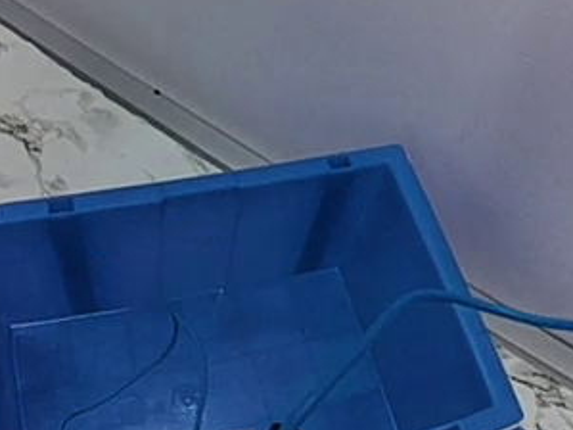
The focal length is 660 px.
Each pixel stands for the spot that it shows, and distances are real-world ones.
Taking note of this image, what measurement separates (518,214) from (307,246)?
0.124 metres

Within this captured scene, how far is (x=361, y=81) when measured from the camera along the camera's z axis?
0.365m

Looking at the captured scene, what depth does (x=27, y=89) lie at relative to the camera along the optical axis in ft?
1.486

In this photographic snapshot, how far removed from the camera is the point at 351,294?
15.75 inches

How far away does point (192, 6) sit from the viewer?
15.52 inches

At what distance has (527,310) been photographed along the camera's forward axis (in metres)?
0.429

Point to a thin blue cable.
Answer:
[382, 323]

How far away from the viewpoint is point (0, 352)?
1.078 ft

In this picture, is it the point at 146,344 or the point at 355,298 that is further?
the point at 355,298

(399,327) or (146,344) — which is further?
(146,344)

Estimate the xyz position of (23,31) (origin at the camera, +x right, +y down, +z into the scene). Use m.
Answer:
(-0.209, -0.142, 0.483)

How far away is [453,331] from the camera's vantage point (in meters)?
0.294

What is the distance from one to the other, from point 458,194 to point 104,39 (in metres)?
0.280

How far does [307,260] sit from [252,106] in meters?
0.112

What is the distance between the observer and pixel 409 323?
1.094 ft

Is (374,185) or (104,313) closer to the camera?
(374,185)

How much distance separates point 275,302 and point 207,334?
4.6cm

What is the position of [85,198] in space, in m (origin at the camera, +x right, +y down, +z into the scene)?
(-0.091, -0.006, 0.289)
